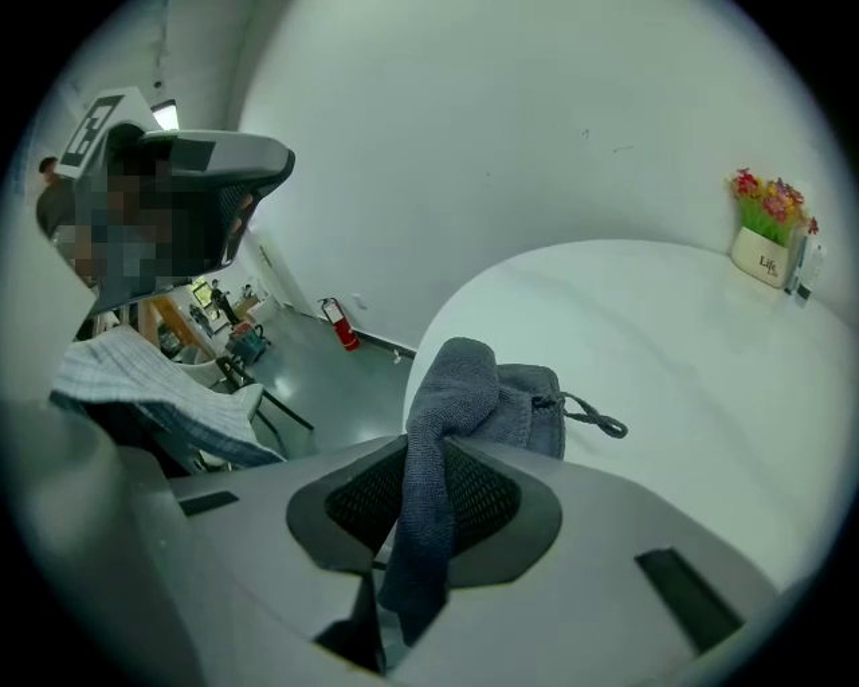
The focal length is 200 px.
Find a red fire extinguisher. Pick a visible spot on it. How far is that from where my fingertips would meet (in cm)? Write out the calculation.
Where the fingertips would meet: pixel (416, 436), depth ≈ 10.7 cm
Red fire extinguisher: pixel (332, 309), depth ≈ 144.7 cm
Forward = object depth - fingertip depth = 144.7 - 10.7 = 134.0 cm
Right of the fingertips ≈ -72.6 cm
Down from the fingertips ≈ -29.8 cm
Total distance = √(forward² + right² + down²) = √(134.0² + (-72.6)² + (-29.8)²) = 155.3 cm
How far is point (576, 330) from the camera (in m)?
0.160
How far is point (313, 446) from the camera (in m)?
1.042
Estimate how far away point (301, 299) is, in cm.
230.6
